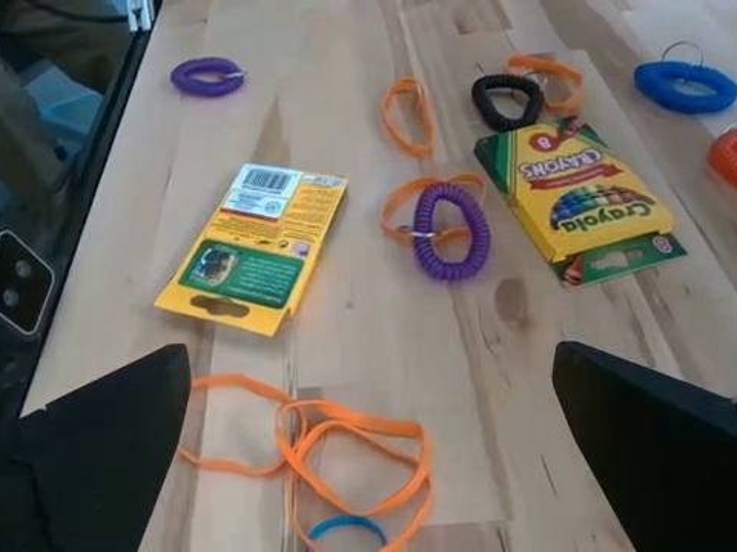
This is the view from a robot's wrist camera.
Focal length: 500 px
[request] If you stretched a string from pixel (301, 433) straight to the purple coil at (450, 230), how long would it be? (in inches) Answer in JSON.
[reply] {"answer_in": 5.4}
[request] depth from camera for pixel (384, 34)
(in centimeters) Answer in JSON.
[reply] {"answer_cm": 41.9}
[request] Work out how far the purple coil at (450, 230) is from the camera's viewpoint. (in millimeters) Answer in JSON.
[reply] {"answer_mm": 284}
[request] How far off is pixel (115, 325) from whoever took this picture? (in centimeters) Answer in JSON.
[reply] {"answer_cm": 26.2}
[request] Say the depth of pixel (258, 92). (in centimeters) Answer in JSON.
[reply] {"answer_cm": 37.9}
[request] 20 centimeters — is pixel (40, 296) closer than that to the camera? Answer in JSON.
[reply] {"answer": false}
